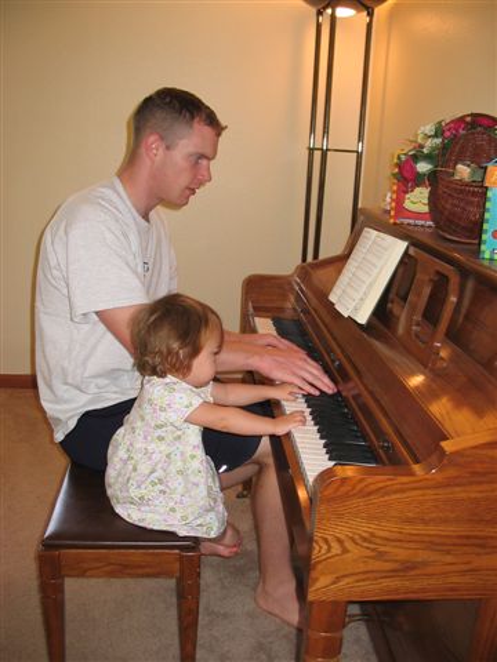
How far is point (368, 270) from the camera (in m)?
1.636
